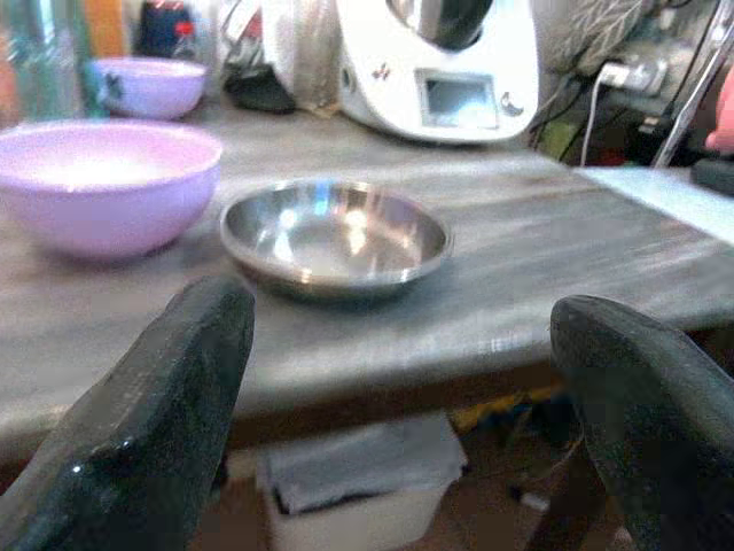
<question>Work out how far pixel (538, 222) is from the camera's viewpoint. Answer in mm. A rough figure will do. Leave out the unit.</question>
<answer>445</answer>
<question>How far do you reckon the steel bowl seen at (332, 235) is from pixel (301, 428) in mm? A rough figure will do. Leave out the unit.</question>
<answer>152</answer>
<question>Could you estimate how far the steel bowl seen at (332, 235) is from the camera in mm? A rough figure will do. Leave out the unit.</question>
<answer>351</answer>
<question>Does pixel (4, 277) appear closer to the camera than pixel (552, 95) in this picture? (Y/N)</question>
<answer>Y</answer>
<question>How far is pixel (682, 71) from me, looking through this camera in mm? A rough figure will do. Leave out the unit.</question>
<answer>712</answer>
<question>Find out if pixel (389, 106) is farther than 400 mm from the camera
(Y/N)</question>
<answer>Y</answer>
